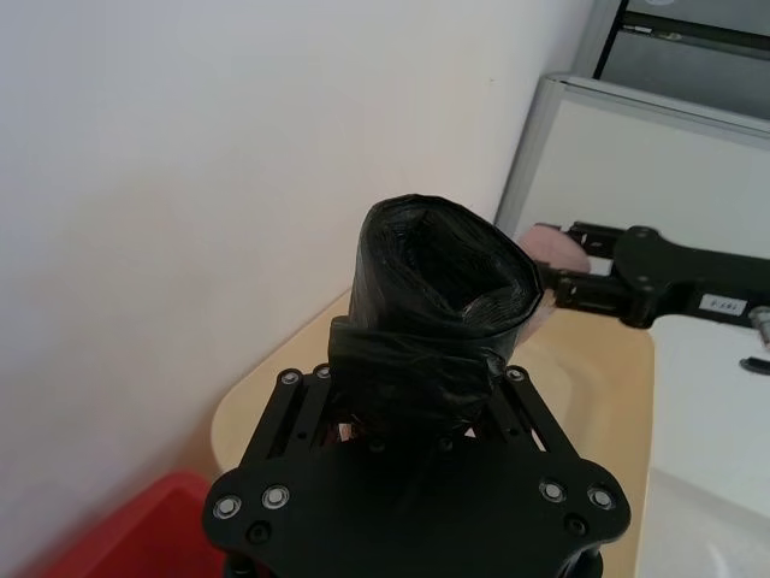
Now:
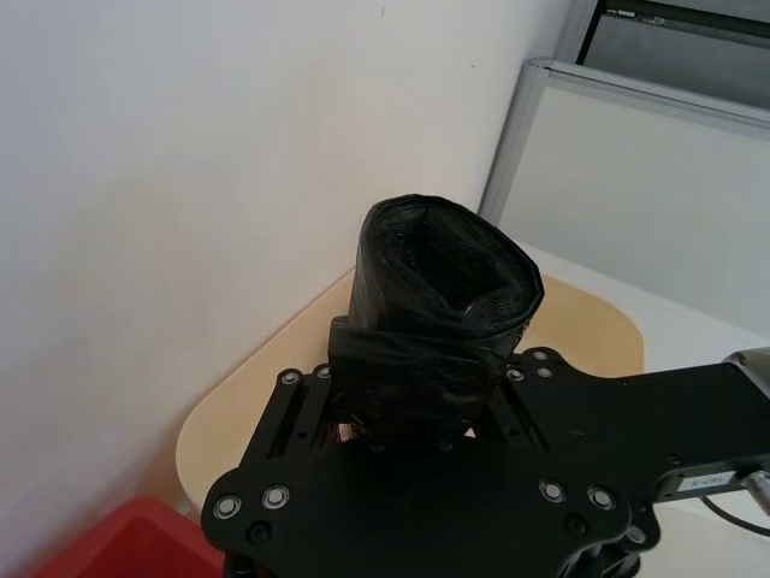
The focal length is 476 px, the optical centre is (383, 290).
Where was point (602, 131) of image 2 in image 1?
[617, 144]
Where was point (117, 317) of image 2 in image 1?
[163, 305]
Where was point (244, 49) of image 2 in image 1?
[284, 66]
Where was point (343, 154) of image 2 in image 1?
[367, 162]
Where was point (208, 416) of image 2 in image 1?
[238, 402]
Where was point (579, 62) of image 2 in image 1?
[596, 76]
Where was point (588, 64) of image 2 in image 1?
[605, 78]
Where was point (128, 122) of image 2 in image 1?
[183, 130]
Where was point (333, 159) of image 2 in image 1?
[358, 167]
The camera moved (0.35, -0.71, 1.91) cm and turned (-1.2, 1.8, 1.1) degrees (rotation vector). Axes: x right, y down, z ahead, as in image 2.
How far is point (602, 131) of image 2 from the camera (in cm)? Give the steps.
In image 1: (617, 144)
Lens distortion: small
Without the rotation = (617, 144) rotated by (1.2, -1.8, -1.1) degrees = (597, 131)
Parallax in x = 597 - 602 = -5 px, too small to triangulate
Estimated depth ≈ 70.2 cm
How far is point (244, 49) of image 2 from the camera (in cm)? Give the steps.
In image 1: (284, 66)
Lens distortion: small
Without the rotation = (284, 66) rotated by (1.2, -1.8, -1.1) degrees = (263, 54)
Parallax in x = 263 - 244 = 19 px
Pixels from centre = 263 - 383 = -120 px
Depth = (focal length × move right - pixels from centre × move ahead) / parallax = (476 × 0.35 - (-120) × 1.91) / 19 = (166.6 - (-229.2)) / 19 = 395.8 / 19 = 20.8 cm
